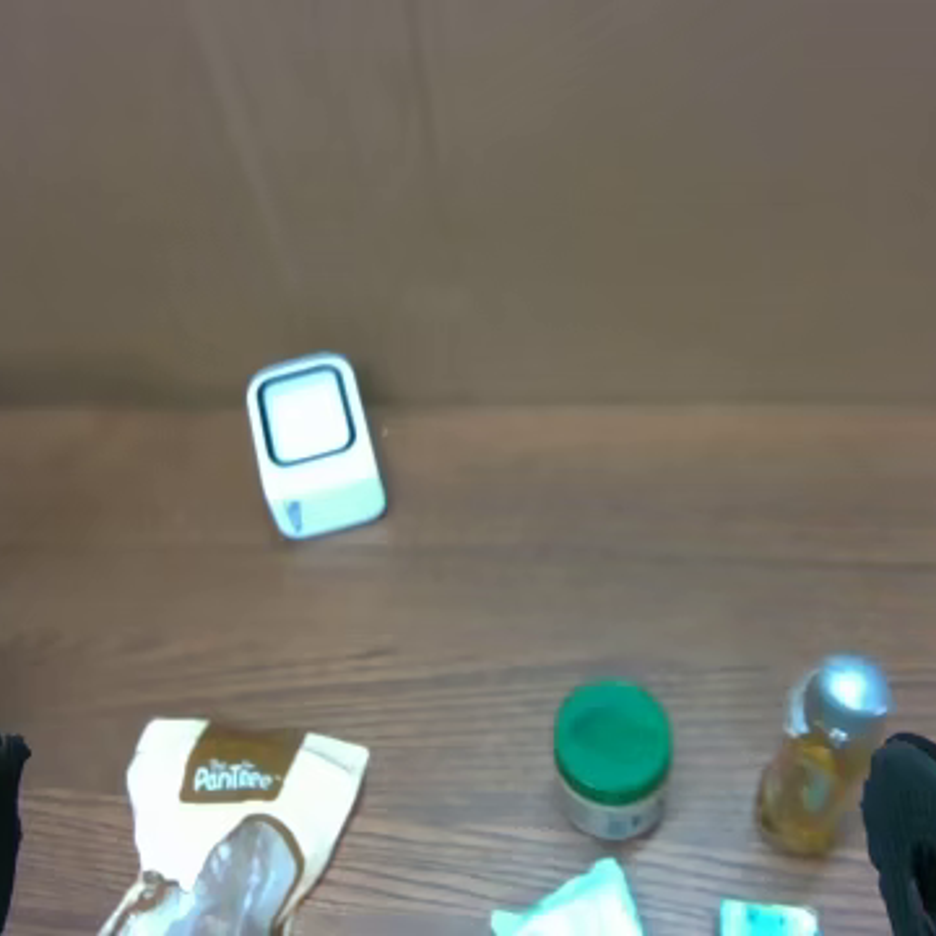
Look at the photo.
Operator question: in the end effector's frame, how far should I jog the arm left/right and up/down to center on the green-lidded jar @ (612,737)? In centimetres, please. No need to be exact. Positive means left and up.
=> -8, -26
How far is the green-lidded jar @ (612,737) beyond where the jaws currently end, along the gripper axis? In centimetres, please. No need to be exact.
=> 29
